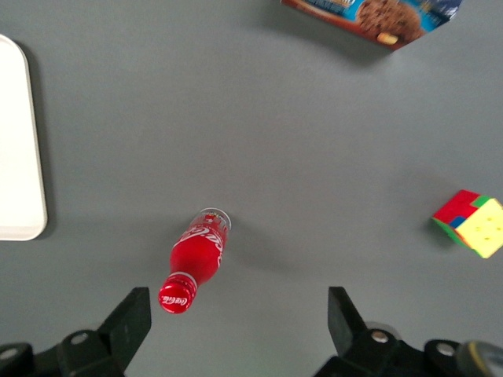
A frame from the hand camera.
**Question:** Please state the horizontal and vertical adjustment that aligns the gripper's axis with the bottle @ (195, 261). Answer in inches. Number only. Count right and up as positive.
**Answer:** -1.9, -1.3

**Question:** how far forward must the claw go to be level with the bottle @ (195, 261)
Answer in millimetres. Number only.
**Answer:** 128

